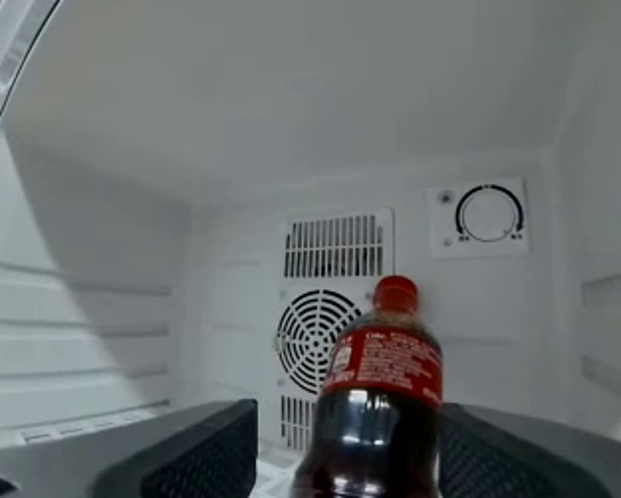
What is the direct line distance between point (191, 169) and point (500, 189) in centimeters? 23.8 cm
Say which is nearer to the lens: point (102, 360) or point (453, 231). point (453, 231)
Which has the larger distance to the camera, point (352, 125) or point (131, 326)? point (131, 326)
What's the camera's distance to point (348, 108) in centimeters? 15.9 cm
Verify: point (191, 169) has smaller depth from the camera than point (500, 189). no
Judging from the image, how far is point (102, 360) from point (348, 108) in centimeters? 28.0 cm
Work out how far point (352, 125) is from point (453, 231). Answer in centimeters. 9.7 cm
